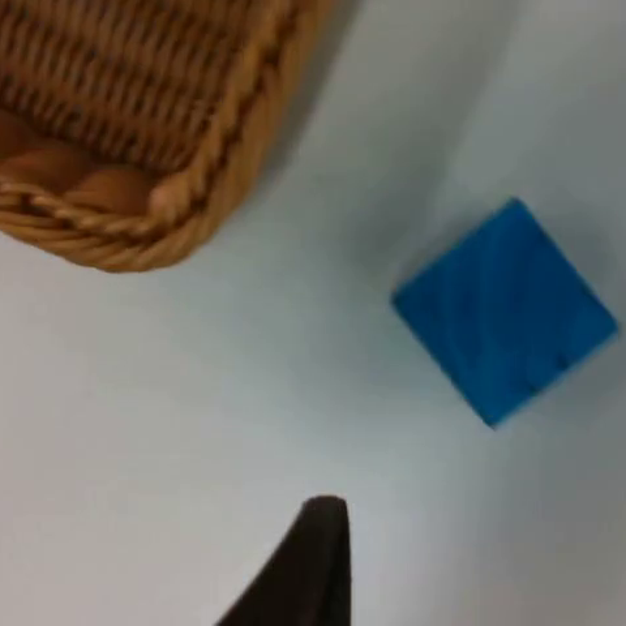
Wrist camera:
The blue block near 505,312 less wide than 110 mm? Return a boolean. Answer: true
What distance is the blue block near 505,312 from the camera at? Reply in plain English. Answer: Relative to the camera, the blue block near 505,312 sits at a depth of 234 mm.
depth from camera for the basket near 129,157
Reply in plain English. Answer: The estimated depth of the basket near 129,157 from the camera is 272 mm.
How much distance lies between the basket near 129,157 and the blue block near 505,312, point to point? Reply in plain English. Answer: The estimated distance from the blue block near 505,312 to the basket near 129,157 is 139 mm.
